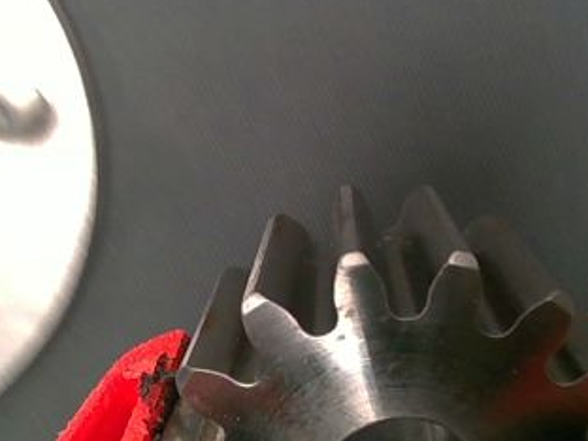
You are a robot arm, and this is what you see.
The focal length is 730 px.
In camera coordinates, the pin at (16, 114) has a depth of 0.152 meters.
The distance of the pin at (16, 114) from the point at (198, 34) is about 0.042 meters.
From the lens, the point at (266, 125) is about 0.159 meters away.
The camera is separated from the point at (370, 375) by 0.071 meters.
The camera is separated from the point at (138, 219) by 0.163 meters.
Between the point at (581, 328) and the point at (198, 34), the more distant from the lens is the point at (198, 34).
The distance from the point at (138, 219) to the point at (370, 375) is 0.102 meters.
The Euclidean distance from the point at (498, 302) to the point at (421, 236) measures 0.013 meters.
